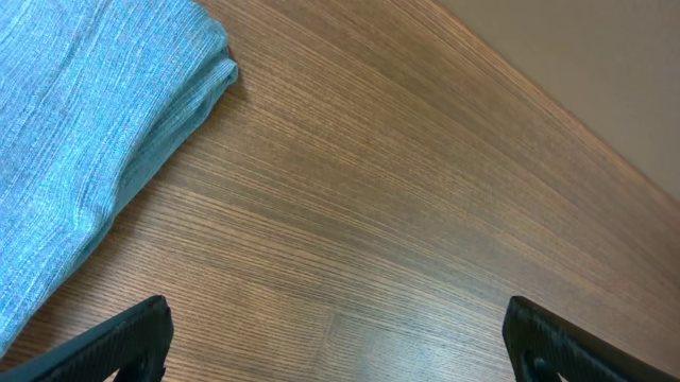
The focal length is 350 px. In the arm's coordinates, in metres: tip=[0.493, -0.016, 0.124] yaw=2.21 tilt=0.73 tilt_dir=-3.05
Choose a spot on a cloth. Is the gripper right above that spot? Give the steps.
Cloth: at (119, 68)
Where the gripper would land: (247, 273)
Gap right in the picture ~ -0.074 m
Gap up in the picture ~ 0.103 m
Picture right, in the arm's axes = (cos(yaw), sin(yaw)) = (cos(2.21), sin(2.21)) = (-0.597, 0.803)
Picture up, in the arm's axes = (-sin(yaw), cos(yaw)) = (-0.803, -0.597)
Move = gap right * picture right + gap up * picture up = -0.074 * (-0.597, 0.803) + 0.103 * (-0.803, -0.597) = (-0.039, -0.121) m
Target = tip + move = (0.493, -0.016) + (-0.039, -0.121) = (0.454, -0.137) m
Distance to move = sqrt((-0.039)**2 + (-0.121)**2) = 0.127 m
Lined up (within 0.02 m)? 0.127 >= 0.02, so no
